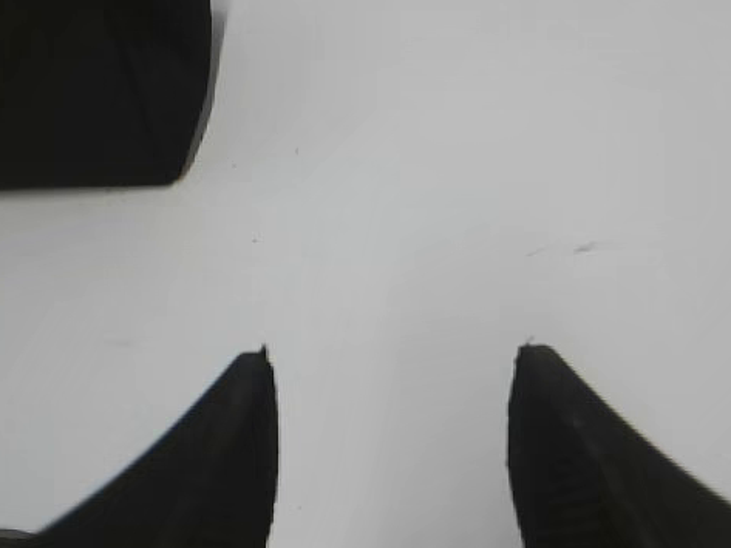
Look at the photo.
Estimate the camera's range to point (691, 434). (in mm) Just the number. 330
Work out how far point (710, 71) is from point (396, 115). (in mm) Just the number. 194
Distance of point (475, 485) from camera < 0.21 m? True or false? false
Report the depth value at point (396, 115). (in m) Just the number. 0.443
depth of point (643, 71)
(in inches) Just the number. 17.9
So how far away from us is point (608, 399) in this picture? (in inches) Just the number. 13.4
